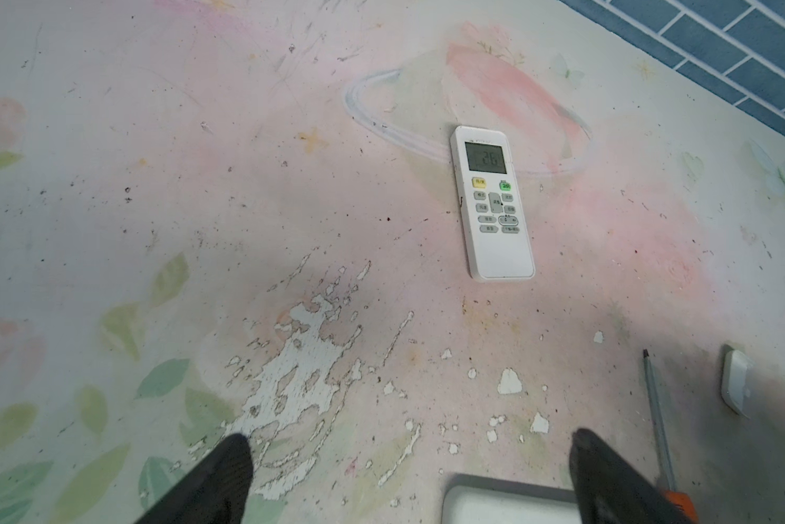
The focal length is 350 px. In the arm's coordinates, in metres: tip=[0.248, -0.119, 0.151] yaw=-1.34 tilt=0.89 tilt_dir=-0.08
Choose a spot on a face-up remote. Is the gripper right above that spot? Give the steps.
Face-up remote: pixel (492, 202)
Spot straight below the gripper: (320, 415)
Gap right in the image ≈ 0.126 m
Gap up in the image ≈ 0.148 m
Image right, in the arm's axes = (cos(yaw), sin(yaw)) = (cos(-1.34), sin(-1.34)) = (0.229, -0.973)
Image up, in the arm's axes = (-sin(yaw), cos(yaw)) = (0.973, 0.229)
Move = gap right × image right + gap up × image up = 0.126 × (0.229, -0.973) + 0.148 × (0.973, 0.229) = (0.173, -0.089) m
Goal = tip + move = (0.248, -0.119) + (0.173, -0.089) = (0.421, -0.208) m
Length of the move = √(0.173² + (-0.089)²) = 0.195 m
Lined up (within 0.02 m)? 0.195 ≥ 0.02, so no
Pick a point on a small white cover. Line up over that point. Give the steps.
Small white cover: pixel (734, 384)
Spot straight below the gripper: (320, 415)
Gap right in the image ≈ 0.392 m
Gap up in the image ≈ 0.017 m
Image right, in the arm's axes = (cos(yaw), sin(yaw)) = (cos(-1.34), sin(-1.34)) = (0.229, -0.973)
Image up, in the arm's axes = (-sin(yaw), cos(yaw)) = (0.973, 0.229)
Move = gap right × image right + gap up × image up = 0.392 × (0.229, -0.973) + 0.017 × (0.973, 0.229) = (0.106, -0.378) m
Goal = tip + move = (0.248, -0.119) + (0.106, -0.378) = (0.354, -0.497) m
Length of the move = √(0.106² + (-0.378)²) = 0.393 m
Lined up to begin with (within 0.02 m)? 0.393 ≥ 0.02, so no
